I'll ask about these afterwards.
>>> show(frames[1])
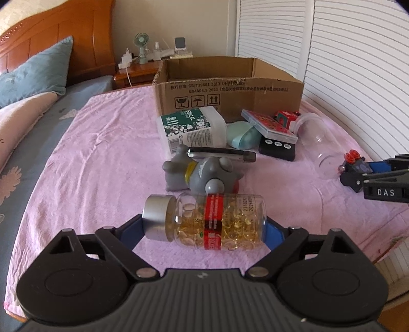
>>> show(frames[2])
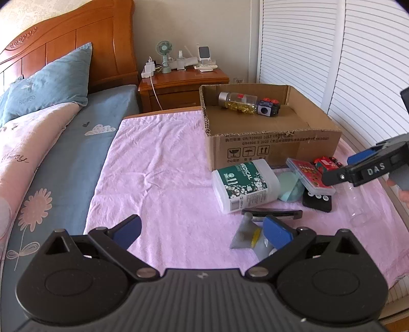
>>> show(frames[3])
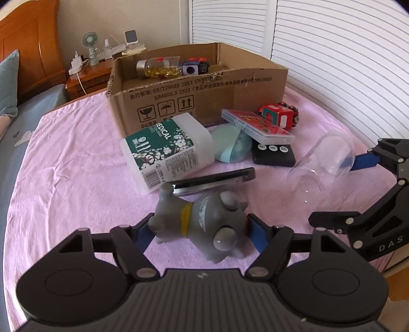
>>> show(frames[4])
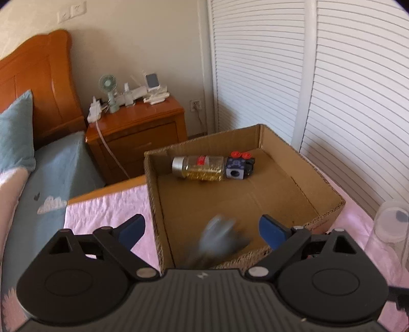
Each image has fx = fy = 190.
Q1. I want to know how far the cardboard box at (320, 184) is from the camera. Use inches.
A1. About 9.9in from the camera.

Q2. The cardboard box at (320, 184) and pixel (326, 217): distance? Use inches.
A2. Best guess: 2.8in.

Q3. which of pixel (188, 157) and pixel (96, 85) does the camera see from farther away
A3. That's pixel (96, 85).

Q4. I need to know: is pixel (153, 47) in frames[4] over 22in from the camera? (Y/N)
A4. Y.

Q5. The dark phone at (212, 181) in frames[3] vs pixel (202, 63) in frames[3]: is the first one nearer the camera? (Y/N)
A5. Y.

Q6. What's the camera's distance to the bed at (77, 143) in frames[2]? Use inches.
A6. Close to 22.1in.

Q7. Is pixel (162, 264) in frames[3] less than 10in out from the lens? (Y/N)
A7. Y.

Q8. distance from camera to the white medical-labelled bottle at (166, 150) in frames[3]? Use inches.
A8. It's roughly 6.4in from the lens.

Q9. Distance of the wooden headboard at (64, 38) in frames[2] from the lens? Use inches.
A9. 28.3in or so.

